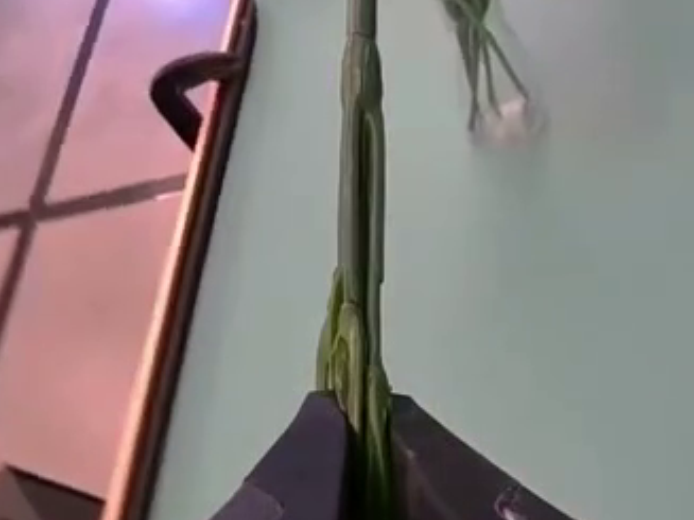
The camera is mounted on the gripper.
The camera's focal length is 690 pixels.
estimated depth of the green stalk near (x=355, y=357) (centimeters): 10.6
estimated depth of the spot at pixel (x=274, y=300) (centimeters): 52.2
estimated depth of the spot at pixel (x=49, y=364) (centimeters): 171.9
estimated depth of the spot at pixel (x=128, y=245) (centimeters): 184.0
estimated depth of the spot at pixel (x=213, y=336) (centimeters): 52.7
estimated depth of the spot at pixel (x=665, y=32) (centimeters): 51.5
